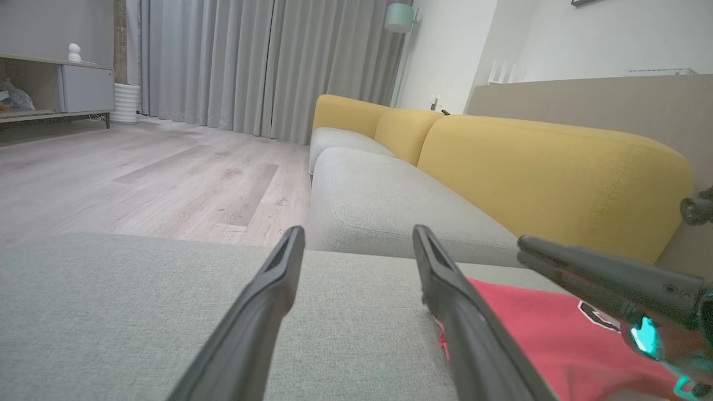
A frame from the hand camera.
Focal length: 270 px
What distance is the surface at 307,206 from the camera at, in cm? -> ~152.0 cm.
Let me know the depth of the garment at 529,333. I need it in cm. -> ~23.8 cm.
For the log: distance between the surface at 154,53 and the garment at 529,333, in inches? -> ~158.7 in.
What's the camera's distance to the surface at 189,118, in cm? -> ~319.5 cm.
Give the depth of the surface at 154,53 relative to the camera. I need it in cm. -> ~289.9 cm.
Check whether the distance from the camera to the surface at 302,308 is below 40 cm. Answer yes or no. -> Yes.
